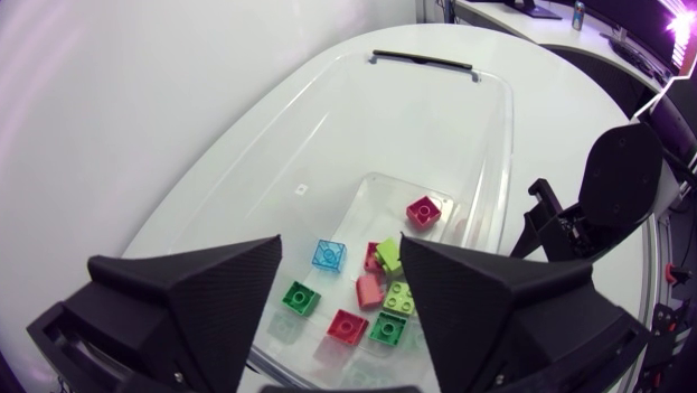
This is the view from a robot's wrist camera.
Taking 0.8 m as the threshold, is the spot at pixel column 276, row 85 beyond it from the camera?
No
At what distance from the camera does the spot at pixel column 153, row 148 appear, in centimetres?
It's roughly 37.8 cm from the lens.
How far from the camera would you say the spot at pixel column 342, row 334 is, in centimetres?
The camera is 23.9 cm from the spot at pixel column 342, row 334.
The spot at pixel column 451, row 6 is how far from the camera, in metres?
Maybe 0.959 m.
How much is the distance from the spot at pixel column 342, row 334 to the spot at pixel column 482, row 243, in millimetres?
Roughly 183 mm.
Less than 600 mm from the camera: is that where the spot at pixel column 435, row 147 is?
Yes
